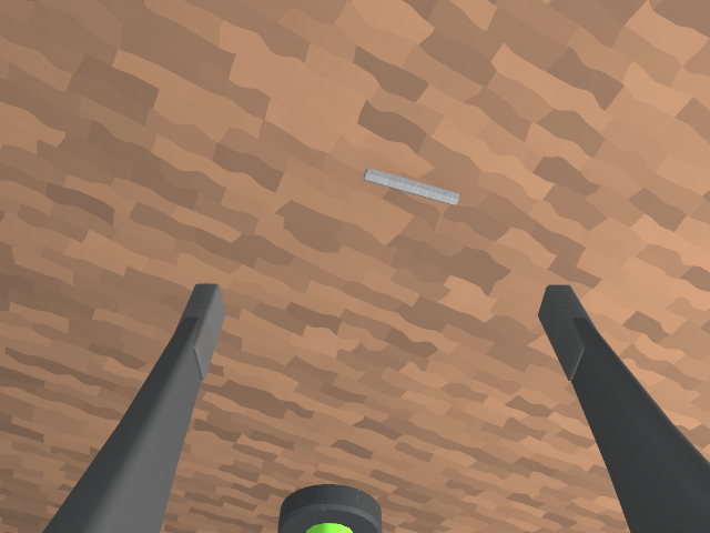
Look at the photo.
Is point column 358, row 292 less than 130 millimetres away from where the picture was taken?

No.

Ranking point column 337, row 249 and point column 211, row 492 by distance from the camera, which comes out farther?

point column 211, row 492

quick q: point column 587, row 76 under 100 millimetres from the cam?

No.

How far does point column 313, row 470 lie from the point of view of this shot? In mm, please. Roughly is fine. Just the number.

389

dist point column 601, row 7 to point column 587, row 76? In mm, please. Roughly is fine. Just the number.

28

